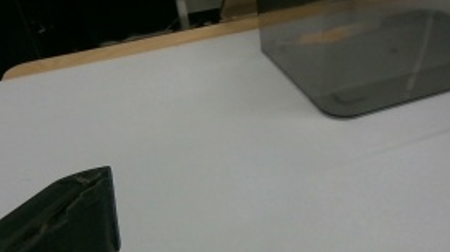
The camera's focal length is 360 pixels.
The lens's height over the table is 0.156 m.
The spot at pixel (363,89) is 0.023 m above the table.
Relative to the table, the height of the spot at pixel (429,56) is 0.037 m.
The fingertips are 0.074 m off the table.
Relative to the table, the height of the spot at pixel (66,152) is 0.000 m.
